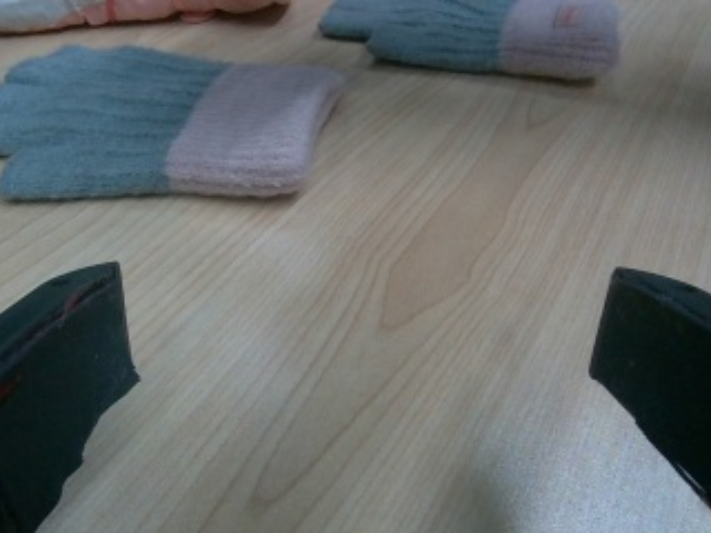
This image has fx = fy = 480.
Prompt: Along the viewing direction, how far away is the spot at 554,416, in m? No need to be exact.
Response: 0.13 m or so.

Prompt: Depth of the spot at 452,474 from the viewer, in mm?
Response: Depth: 116 mm.

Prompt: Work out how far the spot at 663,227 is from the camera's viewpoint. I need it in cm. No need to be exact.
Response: 18 cm, roughly.

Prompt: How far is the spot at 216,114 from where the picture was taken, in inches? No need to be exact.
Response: It's roughly 8 in from the lens.

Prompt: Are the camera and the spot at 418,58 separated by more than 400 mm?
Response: no

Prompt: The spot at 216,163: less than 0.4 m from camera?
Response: yes

